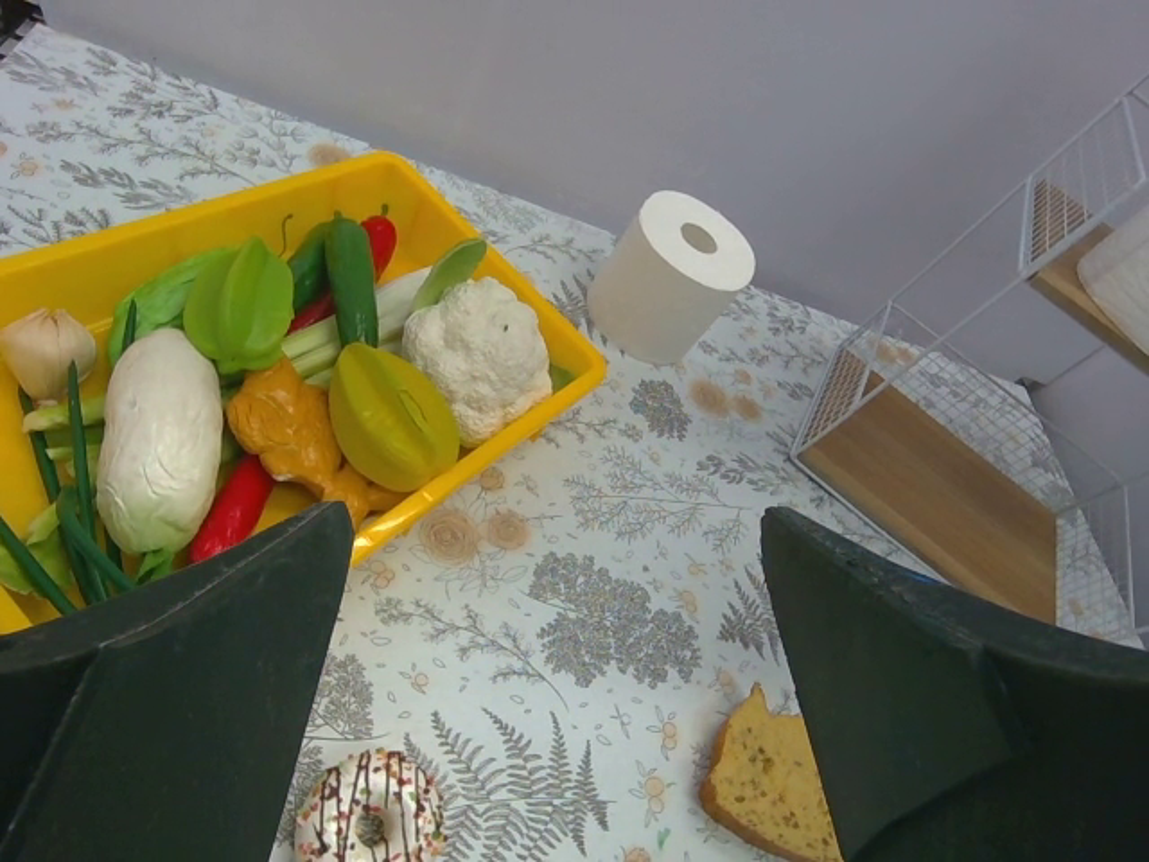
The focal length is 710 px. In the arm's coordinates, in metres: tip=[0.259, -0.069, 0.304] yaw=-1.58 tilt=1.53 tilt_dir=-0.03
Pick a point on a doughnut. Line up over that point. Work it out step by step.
Doughnut: at (372, 809)
Where the gripper would land: (330, 768)
Error right in the image ~ 0.023 m
Error up in the image ~ -0.016 m
Image right, in the arm's axes = (cos(yaw), sin(yaw)) = (cos(-1.58), sin(-1.58)) = (-0.009, -1.000)
Image up, in the arm's axes = (-sin(yaw), cos(yaw)) = (1.000, -0.009)
Move = error right * image right + error up * image up = 0.023 * (-0.009, -1.000) + (-0.016) * (1.000, -0.009) = (-0.016, -0.023) m
New position = tip + move = (0.259, -0.069) + (-0.016, -0.023) = (0.243, -0.092) m
Distance to move = sqrt((-0.016)**2 + (-0.023)**2) = 0.028 m
Lined up before moving (within 0.02 m)? 0.028 >= 0.02, so no
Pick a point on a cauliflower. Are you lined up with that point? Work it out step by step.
Cauliflower: at (476, 342)
Where the gripper would land: (330, 768)
Error right in the image ~ 0.031 m
Error up in the image ~ 0.235 m
Image right, in the arm's axes = (cos(yaw), sin(yaw)) = (cos(-1.58), sin(-1.58)) = (-0.009, -1.000)
Image up, in the arm's axes = (-sin(yaw), cos(yaw)) = (1.000, -0.009)
Move = error right * image right + error up * image up = 0.031 * (-0.009, -1.000) + 0.235 * (1.000, -0.009) = (0.235, -0.033) m
New position = tip + move = (0.259, -0.069) + (0.235, -0.033) = (0.494, -0.102) m
Distance to move = sqrt(0.235**2 + (-0.033)**2) = 0.237 m
Lined up (within 0.02 m)? 0.237 >= 0.02, so no
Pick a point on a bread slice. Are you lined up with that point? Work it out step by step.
Bread slice: at (763, 794)
Where the gripper would land: (330, 768)
Error right in the image ~ 0.255 m
Error up in the image ~ 0.007 m (as if seen from straight overhead; perspective puts the point's pixel below the landing spot)
Image right, in the arm's axes = (cos(yaw), sin(yaw)) = (cos(-1.58), sin(-1.58)) = (-0.009, -1.000)
Image up, in the arm's axes = (-sin(yaw), cos(yaw)) = (1.000, -0.009)
Move = error right * image right + error up * image up = 0.255 * (-0.009, -1.000) + 0.007 * (1.000, -0.009) = (0.005, -0.255) m
New position = tip + move = (0.259, -0.069) + (0.005, -0.255) = (0.264, -0.324) m
Distance to move = sqrt(0.005**2 + (-0.255)**2) = 0.255 m
Lined up (within 0.02 m)? 0.255 >= 0.02, so no
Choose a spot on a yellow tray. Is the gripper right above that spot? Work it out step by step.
Yellow tray: at (85, 273)
Where the gripper would land: (330, 768)
Error right in the image ~ -0.190 m
Error up in the image ~ 0.238 m
Image right, in the arm's axes = (cos(yaw), sin(yaw)) = (cos(-1.58), sin(-1.58)) = (-0.009, -1.000)
Image up, in the arm's axes = (-sin(yaw), cos(yaw)) = (1.000, -0.009)
Move = error right * image right + error up * image up = -0.190 * (-0.009, -1.000) + 0.238 * (1.000, -0.009) = (0.240, 0.188) m
New position = tip + move = (0.259, -0.069) + (0.240, 0.188) = (0.499, 0.119) m
Distance to move = sqrt(0.240**2 + 0.188**2) = 0.305 m
Lined up (within 0.02 m)? 0.305 >= 0.02, so no
